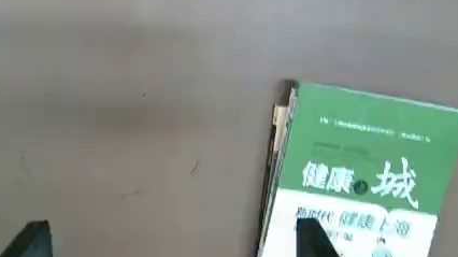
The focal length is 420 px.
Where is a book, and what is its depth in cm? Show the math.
Location: (360, 161)
Edge pixels: (264, 188), (437, 218)
Size in pixels = √((437 - 264)² + (218 - 188)²) = 176 px
Physical size ≈ 17.9 cm
Depth = focal length × physical size / size in pixels = 420 × 17.9 / 176 = 42.7 cm
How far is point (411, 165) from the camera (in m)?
0.421
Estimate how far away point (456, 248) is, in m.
0.477
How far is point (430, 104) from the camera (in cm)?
41.7
